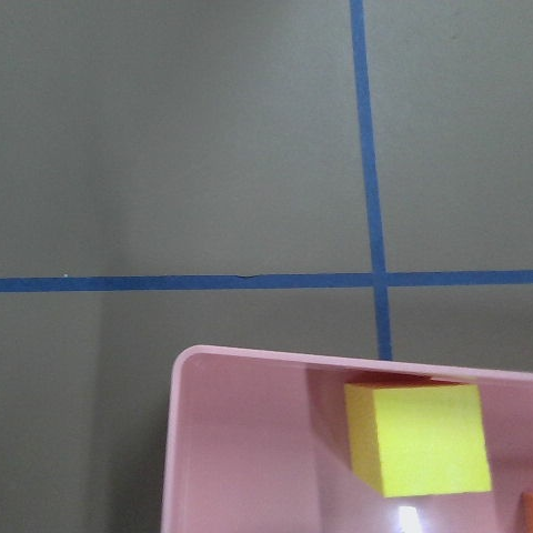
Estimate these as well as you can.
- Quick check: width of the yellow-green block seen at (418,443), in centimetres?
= 8.1
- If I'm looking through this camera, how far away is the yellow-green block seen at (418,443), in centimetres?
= 29.9
